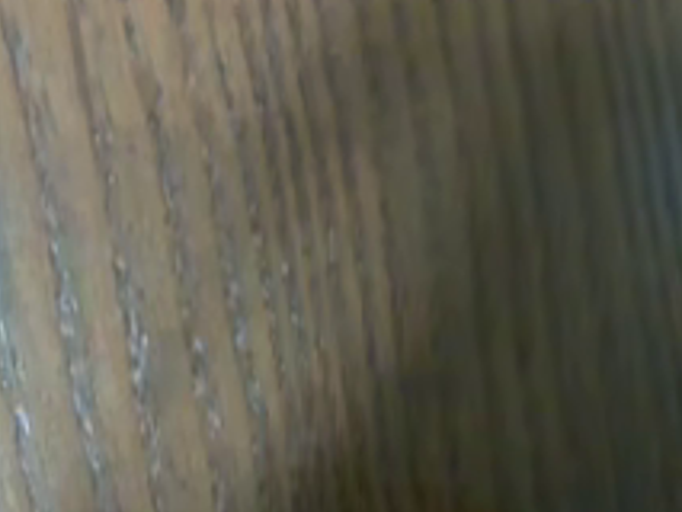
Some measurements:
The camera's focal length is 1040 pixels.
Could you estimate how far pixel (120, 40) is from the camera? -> The camera is 10.2 cm from pixel (120, 40).
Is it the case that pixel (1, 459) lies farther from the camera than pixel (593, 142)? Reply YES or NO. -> NO
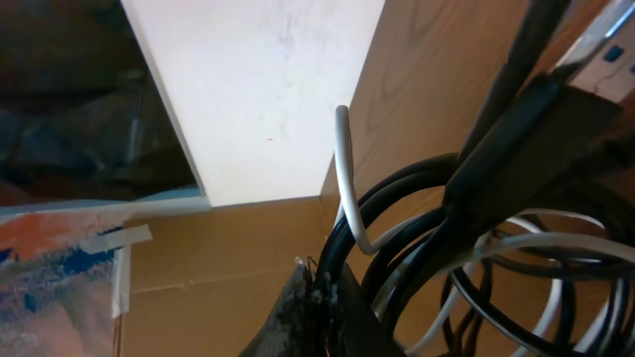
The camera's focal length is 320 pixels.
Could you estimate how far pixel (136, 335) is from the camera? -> The camera is 84.4 cm from pixel (136, 335).
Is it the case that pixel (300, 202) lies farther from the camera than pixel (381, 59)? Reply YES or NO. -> YES
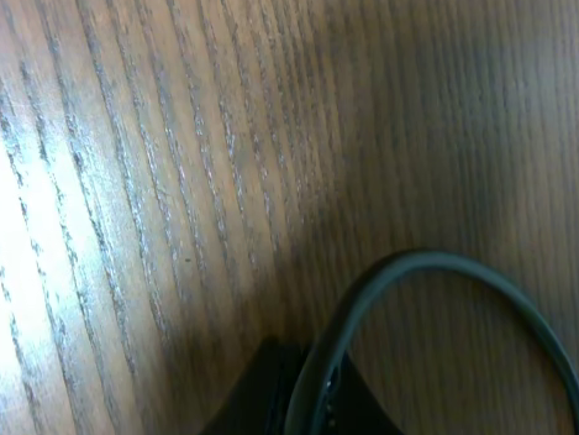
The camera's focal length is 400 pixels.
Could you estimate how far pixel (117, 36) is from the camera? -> The camera is 8.4 cm from pixel (117, 36).
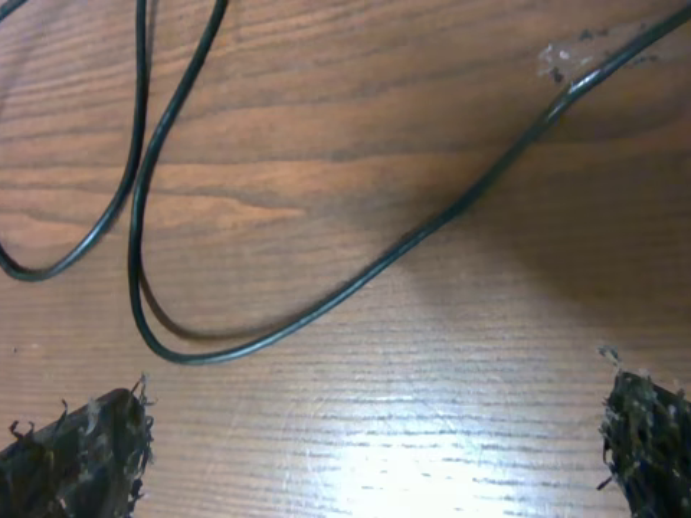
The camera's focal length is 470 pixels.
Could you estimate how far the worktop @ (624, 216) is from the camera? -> The camera is 15.4 cm from the worktop @ (624, 216).
